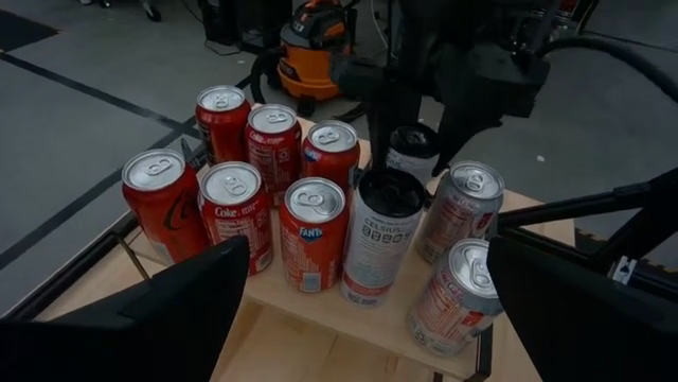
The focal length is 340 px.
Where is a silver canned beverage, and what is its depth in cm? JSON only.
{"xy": [458, 308], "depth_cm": 27.6}
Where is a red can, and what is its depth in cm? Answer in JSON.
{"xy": [234, 200], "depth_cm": 30.2}
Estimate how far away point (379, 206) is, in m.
0.267
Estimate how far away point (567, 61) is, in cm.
316.5
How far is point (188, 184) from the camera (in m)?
0.324
